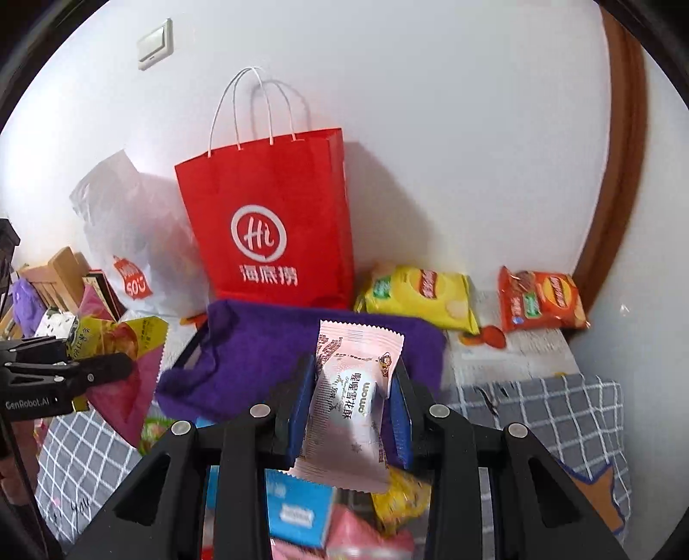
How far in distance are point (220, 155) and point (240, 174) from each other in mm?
37

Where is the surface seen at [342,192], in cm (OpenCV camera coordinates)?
(-1.0, -12.7, 31.7)

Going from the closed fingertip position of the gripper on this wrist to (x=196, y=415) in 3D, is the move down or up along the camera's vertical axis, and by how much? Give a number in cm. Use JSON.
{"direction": "down", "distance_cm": 10.1}

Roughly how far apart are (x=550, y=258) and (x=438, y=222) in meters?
0.245

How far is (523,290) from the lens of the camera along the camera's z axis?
1.232 feet

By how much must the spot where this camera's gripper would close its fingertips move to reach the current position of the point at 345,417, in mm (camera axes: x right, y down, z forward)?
(-3, 10, -38)

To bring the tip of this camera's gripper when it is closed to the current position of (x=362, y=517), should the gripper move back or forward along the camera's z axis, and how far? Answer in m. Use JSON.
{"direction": "forward", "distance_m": 0.059}

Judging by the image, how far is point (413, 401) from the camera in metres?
0.079

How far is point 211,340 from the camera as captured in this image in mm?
361

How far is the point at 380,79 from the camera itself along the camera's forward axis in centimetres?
26.8

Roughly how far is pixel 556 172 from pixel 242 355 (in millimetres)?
571

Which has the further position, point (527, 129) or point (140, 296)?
point (140, 296)

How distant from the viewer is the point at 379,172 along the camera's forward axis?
1.180 ft

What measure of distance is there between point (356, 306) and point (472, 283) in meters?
0.228

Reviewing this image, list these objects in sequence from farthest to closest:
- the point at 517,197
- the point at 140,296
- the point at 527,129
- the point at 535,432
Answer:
the point at 140,296 → the point at 517,197 → the point at 527,129 → the point at 535,432

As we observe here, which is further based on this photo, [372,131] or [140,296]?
[140,296]

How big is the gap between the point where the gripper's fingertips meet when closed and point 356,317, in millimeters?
244

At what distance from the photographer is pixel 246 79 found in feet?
0.894

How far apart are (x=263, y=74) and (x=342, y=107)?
130 mm

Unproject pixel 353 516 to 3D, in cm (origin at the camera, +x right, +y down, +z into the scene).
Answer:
(0.3, 18.4, 16.3)

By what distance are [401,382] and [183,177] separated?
1.185 ft

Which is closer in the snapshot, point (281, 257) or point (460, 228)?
point (281, 257)

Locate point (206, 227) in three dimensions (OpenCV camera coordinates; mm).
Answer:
(-206, -95, 332)

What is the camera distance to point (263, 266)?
0.362m

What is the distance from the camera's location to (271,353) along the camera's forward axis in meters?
0.359

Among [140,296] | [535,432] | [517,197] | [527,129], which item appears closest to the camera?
[535,432]

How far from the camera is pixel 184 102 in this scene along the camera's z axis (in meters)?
0.288
